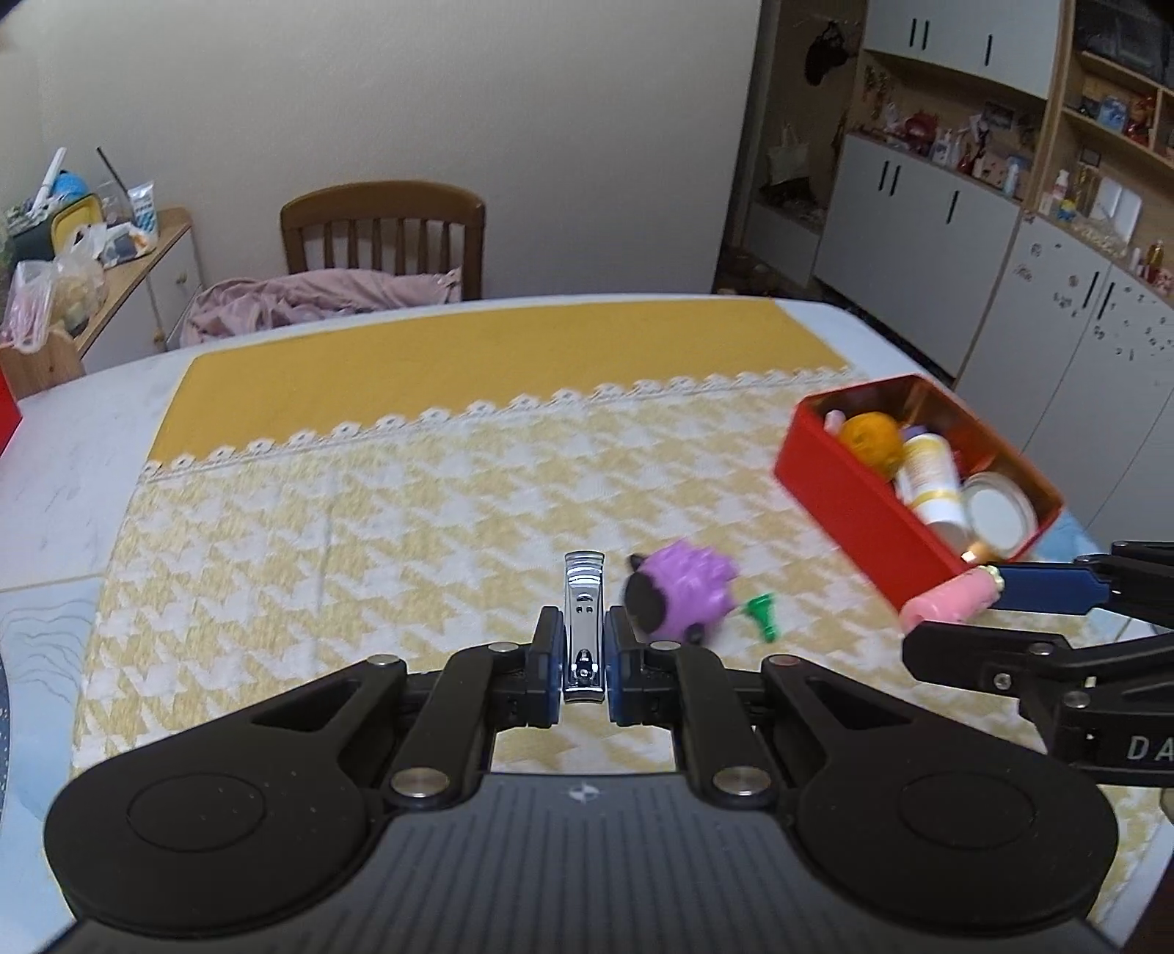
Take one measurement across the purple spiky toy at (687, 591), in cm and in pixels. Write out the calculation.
Physical size ≈ 5.4 cm
Opposite edges: (624, 590), (730, 593)
Apparent size = √((730 − 624)² + (593 − 590)²) = 106 px
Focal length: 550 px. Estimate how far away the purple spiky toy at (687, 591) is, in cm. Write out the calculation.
Distance = focal length × physical size ÷ apparent size = 550 × 5.4 ÷ 106 = 28.0 cm
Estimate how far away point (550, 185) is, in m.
1.11
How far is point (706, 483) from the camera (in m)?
0.38
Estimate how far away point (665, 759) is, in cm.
23.6
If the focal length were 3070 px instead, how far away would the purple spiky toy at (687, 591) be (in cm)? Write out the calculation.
Distance = focal length × physical size ÷ apparent size = 3070 × 5.4 ÷ 106 = 156.4 cm
